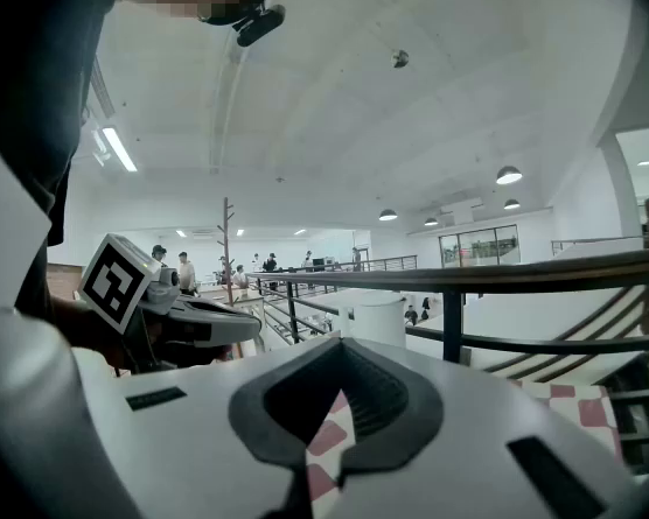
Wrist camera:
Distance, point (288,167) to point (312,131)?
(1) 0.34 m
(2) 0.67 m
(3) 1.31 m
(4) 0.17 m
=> (3) 1.31 m
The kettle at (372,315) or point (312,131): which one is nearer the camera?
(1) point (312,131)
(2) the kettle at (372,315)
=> (2) the kettle at (372,315)
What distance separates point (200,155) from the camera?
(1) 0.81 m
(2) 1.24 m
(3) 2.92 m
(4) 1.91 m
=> (3) 2.92 m
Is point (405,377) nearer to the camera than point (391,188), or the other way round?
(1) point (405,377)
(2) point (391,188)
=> (1) point (405,377)
